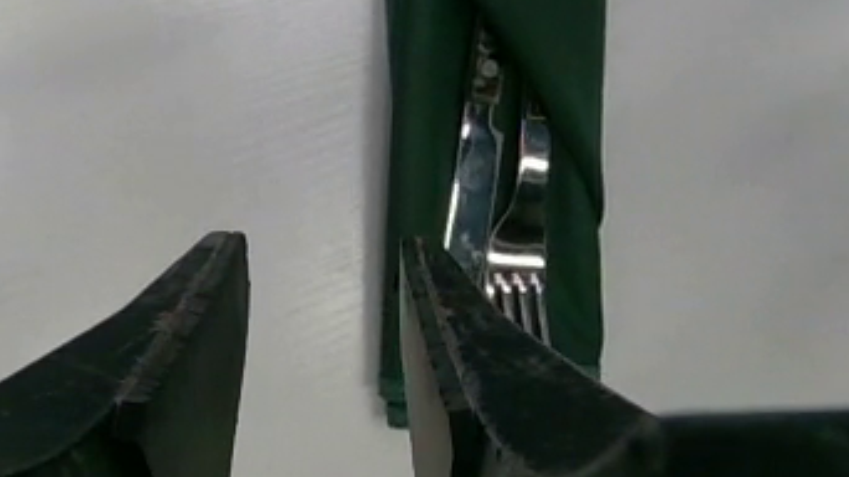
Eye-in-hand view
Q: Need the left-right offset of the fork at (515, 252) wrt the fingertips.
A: About 6 cm right, I think.
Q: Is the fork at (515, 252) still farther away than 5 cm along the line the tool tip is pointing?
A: Yes.
